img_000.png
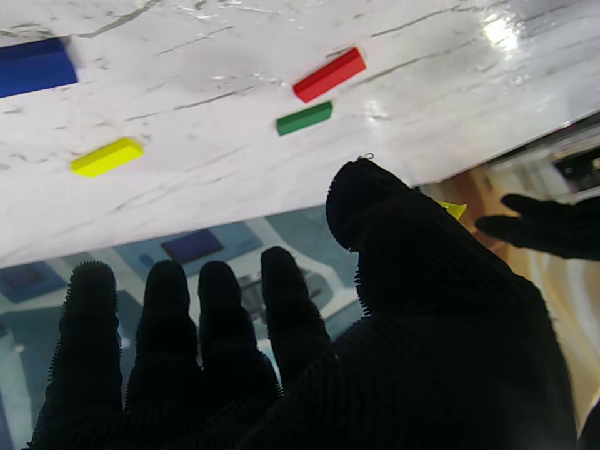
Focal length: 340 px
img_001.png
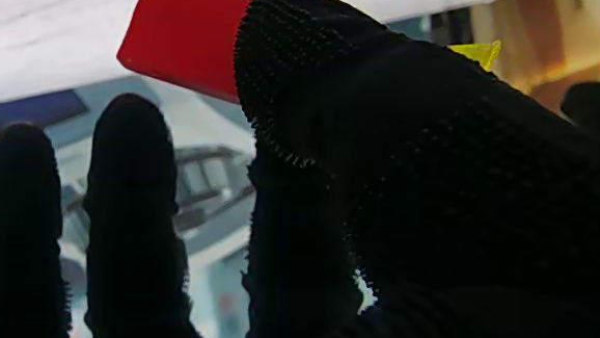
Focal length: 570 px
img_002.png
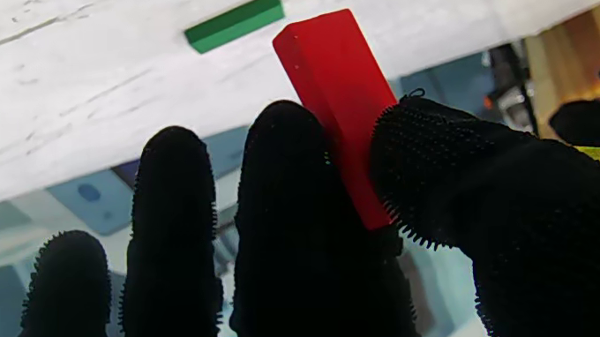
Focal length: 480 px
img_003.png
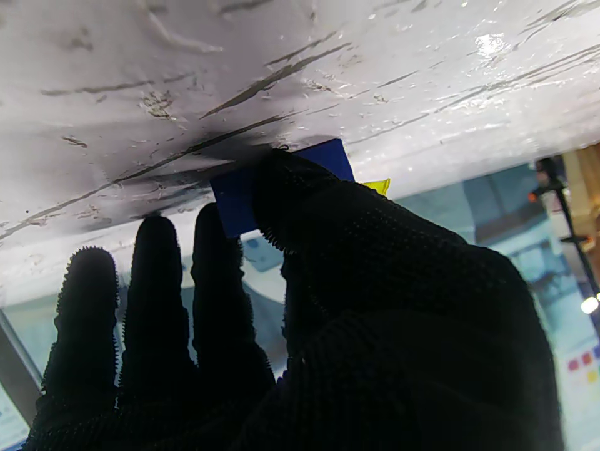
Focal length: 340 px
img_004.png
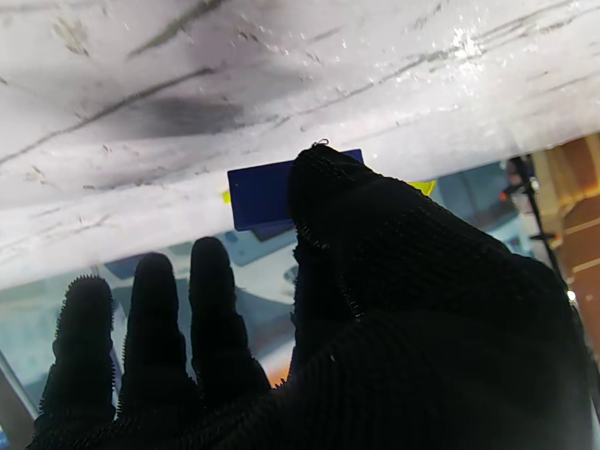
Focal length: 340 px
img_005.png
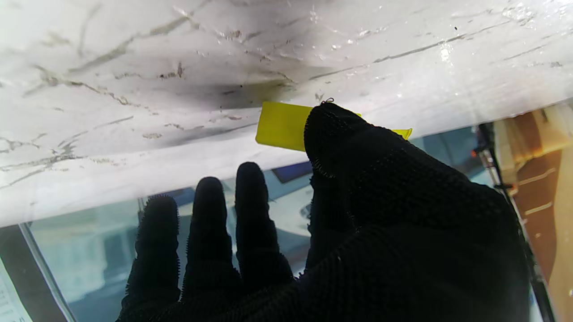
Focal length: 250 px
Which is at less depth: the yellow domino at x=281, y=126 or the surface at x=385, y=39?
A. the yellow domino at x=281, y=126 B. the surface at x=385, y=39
B

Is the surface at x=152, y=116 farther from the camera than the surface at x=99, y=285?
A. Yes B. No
B

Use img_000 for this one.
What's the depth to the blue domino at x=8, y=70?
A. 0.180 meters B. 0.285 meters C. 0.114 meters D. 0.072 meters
C

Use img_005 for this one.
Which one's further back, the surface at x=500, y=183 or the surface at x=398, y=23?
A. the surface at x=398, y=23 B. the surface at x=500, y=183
B

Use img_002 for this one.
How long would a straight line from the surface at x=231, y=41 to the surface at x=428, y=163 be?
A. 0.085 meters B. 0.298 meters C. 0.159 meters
C

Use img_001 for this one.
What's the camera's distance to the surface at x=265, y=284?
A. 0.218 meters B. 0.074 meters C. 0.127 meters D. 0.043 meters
C

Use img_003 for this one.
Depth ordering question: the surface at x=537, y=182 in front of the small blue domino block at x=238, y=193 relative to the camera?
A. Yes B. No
B

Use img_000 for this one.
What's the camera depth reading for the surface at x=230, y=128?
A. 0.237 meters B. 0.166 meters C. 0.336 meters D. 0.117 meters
A

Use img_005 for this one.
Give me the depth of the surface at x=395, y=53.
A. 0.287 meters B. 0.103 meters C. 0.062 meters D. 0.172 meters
B

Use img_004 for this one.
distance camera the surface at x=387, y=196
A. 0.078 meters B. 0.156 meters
A

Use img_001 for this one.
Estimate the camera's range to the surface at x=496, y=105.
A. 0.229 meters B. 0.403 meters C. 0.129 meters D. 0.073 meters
D

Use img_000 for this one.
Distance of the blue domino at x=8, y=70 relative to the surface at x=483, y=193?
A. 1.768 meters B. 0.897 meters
A

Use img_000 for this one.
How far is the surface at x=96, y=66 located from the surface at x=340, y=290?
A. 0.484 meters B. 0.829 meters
B

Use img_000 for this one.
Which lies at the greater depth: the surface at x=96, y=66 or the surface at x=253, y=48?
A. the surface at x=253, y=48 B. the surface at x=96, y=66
A

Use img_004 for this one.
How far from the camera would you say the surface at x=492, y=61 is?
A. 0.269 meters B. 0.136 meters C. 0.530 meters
B

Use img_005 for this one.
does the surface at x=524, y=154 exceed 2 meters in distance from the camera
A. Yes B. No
B

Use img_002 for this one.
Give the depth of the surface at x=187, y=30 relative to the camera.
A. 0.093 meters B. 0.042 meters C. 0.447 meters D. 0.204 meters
D

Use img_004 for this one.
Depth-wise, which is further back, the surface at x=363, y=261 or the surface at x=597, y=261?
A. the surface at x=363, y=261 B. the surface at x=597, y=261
B

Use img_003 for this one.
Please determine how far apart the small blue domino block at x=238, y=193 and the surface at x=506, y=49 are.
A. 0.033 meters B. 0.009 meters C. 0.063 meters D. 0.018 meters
C

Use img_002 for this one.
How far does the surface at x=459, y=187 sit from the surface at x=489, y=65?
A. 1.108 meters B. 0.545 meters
A

